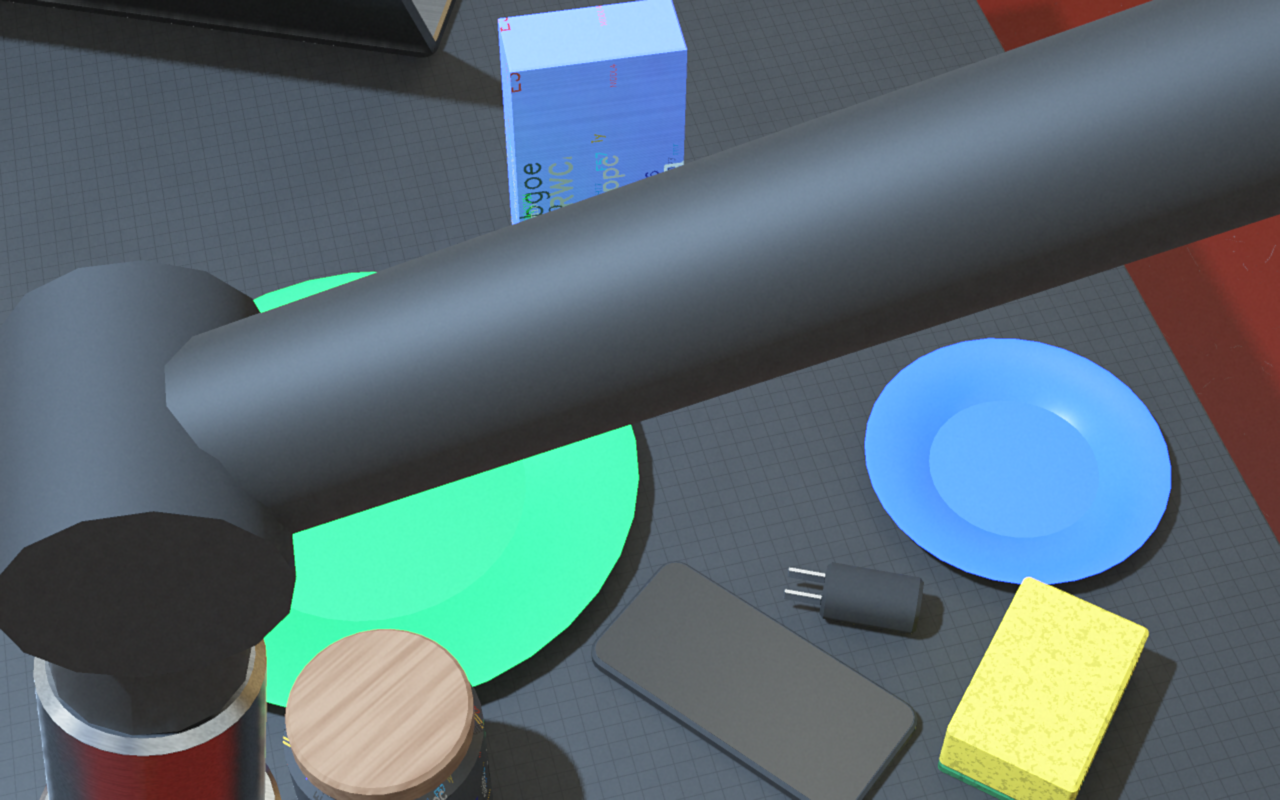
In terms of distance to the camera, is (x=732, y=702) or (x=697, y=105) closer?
(x=732, y=702)

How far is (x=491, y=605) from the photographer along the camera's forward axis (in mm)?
935

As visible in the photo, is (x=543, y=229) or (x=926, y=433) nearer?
(x=543, y=229)

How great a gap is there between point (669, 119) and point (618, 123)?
26 mm

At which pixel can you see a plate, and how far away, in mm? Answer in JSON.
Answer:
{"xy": [1017, 461], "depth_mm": 996}

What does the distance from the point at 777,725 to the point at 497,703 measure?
13.1cm

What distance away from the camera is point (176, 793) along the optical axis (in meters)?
0.502

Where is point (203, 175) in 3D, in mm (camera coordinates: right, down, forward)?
(-251, -129, 1123)

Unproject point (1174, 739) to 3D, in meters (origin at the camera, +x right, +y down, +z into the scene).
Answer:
(0.248, 0.157, 0.904)

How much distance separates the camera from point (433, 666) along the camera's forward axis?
81.2cm

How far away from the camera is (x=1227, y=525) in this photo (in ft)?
3.207

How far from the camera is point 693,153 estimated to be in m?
1.136

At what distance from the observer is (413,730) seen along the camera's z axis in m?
0.794

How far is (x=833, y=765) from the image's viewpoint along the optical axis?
88.6 cm

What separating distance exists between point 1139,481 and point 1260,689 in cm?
12.0

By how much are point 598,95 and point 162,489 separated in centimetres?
55.1

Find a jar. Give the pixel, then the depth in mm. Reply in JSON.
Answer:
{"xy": [386, 723], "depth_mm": 795}

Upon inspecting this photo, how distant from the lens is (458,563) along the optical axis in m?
0.956

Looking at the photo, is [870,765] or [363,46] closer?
[870,765]
